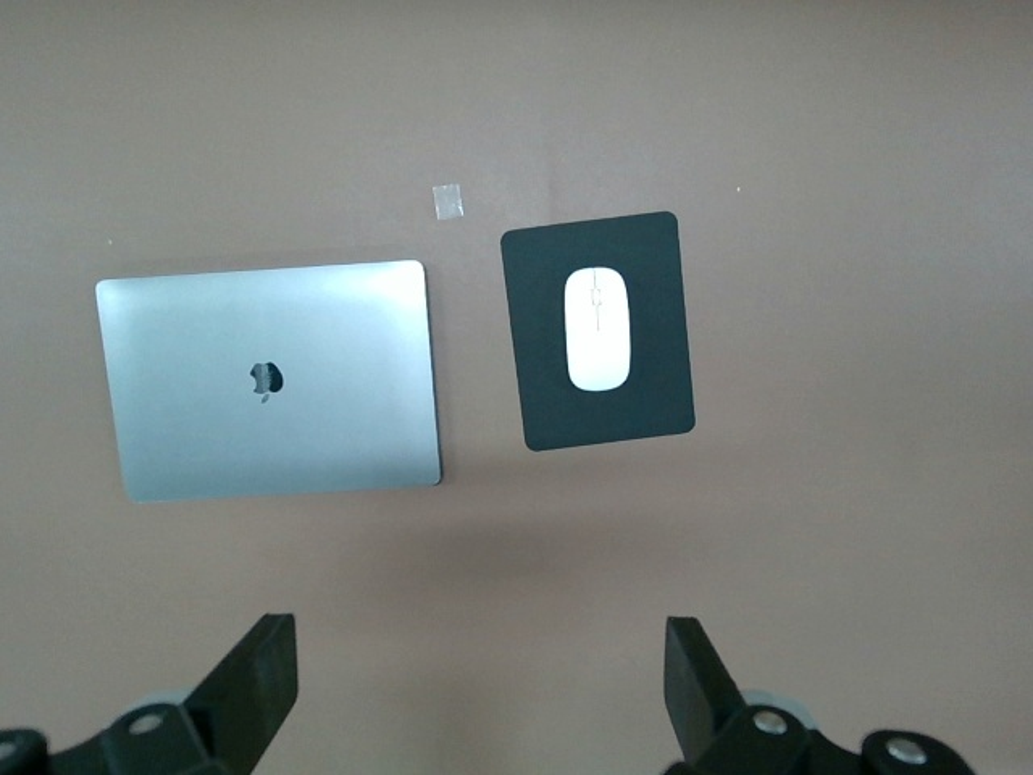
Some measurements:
Claim one: the white mouse is bigger than the silver laptop. Claim two: the silver laptop is bigger than the white mouse. Which claim is true, claim one or claim two? Claim two
Taking x as the pixel column, increasing rightward, which object would argmax over x return: the silver laptop or the white mouse? The white mouse
If the silver laptop's image x-coordinate (increasing rightward) were mistakenly reported using the white mouse's, would the value be too large or too small? Too large
Someone mistakenly called the bigger of these two the smaller one. Which did they call smaller, the silver laptop or the white mouse? The silver laptop
